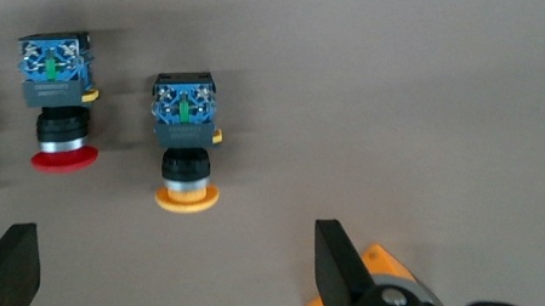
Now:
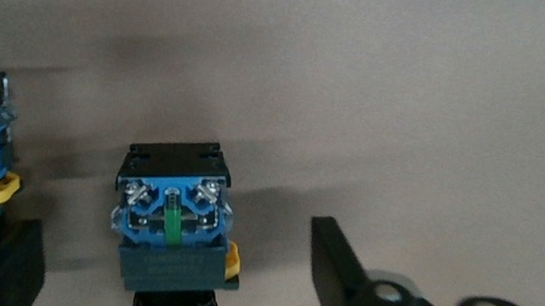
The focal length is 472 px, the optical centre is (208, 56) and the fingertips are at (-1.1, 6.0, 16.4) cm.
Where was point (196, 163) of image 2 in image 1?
[196, 79]
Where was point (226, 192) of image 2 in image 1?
[212, 93]
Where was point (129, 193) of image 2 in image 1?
[160, 94]
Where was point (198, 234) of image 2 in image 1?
[198, 116]
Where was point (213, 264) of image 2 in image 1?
[205, 132]
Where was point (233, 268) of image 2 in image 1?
[217, 137]
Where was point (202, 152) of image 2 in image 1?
[200, 75]
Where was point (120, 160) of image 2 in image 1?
[154, 80]
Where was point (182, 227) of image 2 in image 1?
[189, 113]
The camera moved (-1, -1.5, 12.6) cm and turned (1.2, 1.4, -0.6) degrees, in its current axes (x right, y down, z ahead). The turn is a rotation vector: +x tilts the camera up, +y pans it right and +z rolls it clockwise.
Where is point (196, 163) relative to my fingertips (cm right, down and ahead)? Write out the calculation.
Match in image 1: (196, 79)
Lens distortion: small
Corrected for the turn = (196, 79) rotated by (-1.2, -1.4, 0.6) degrees = (184, 89)
Disparity in y = 89 - 163 = -74 px
Pixels from centre = 89 - 56 = 33 px
Depth = (focal length * move down - pixels from centre * move ahead) / disparity = (472 * (-1.5) - 33 * 12.6) / (-74) = (-708 - 415.8) / (-74) = -1123.8 / (-74) = 15.2 cm
Right of the camera = (x - centre x) * depth / focal length = (196 - 208) * 15.2 / 472 = -0.4 cm
Down from the camera = (y - centre y) * depth / focal length = (163 - 56) * 15.2 / 472 = 3.4 cm
From the fingertips = (right, down, depth) - fingertips = (-0.4, 3.4, 15.2) - (-1.1, 6.0, 16.4) = (0.7, -2.6, -1.2) cm
Between the fingers? no
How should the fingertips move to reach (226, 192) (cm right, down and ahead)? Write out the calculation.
Match in image 1: (212, 93)
Lens distortion: small
Corrected for the turn = (212, 93) rotated by (-1.2, -1.4, 0.6) degrees = (200, 103)
Disparity in y = 103 - 192 = -89 px
Pixels from centre = 103 - 56 = 47 px
Depth = (focal length * move down - pixels from centre * move ahead) / disparity = (472 * (-1.5) - 47 * 12.6) / (-89) = (-708 - 592.2) / (-89) = -1300.2 / (-89) = 14.6 cm
Right of the camera = (x - centre x) * depth / focal length = (226 - 208) * 14.6 / 472 = 0.6 cm
Down from the camera = (y - centre y) * depth / focal length = (192 - 56) * 14.6 / 472 = 4.2 cm
From the fingertips = (right, down, depth) - fingertips = (0.6, 4.2, 14.6) - (-1.1, 6.0, 16.4) = (1.7, -1.8, -1.8) cm
Between the fingers? no
